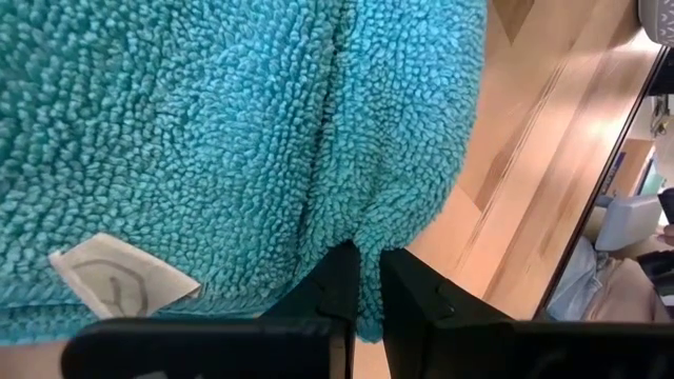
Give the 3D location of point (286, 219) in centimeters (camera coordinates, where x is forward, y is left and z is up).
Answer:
(9.4, 1.4, -0.7)

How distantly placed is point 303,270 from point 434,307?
47 mm

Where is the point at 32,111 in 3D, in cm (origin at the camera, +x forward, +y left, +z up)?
(5.9, 5.4, 1.4)

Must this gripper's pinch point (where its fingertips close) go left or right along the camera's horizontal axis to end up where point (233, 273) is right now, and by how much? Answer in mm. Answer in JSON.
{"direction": "left", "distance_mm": 38}

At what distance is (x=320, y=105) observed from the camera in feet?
0.300

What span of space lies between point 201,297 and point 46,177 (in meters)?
0.042

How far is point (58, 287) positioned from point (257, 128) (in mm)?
53

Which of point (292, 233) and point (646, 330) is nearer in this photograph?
point (646, 330)

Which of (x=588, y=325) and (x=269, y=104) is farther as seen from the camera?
(x=269, y=104)

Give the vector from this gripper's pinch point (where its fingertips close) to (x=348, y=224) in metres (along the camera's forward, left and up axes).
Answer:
(-0.012, 0.008, 0.010)

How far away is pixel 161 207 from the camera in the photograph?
0.252 feet

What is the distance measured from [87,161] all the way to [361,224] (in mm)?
66

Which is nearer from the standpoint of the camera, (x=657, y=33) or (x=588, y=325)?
(x=588, y=325)

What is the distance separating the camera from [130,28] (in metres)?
0.065

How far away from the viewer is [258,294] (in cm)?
9.5

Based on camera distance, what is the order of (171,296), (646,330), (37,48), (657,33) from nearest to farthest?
(646,330) → (37,48) → (171,296) → (657,33)

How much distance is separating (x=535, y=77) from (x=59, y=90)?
183 millimetres

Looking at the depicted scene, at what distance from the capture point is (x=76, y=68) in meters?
0.062

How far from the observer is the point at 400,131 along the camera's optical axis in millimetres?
99

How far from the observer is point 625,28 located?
218 mm

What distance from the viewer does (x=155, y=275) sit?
79 mm

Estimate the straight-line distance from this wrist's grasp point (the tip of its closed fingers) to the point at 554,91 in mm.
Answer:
146

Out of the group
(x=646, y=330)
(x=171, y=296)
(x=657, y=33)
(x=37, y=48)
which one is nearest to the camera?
(x=646, y=330)

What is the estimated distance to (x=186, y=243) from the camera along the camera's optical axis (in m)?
0.081

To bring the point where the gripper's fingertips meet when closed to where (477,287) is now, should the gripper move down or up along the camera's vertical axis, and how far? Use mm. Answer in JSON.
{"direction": "down", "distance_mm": 33}

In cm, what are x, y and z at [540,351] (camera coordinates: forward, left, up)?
(3.6, -2.1, -1.7)

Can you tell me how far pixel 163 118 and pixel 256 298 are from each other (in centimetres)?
5.3
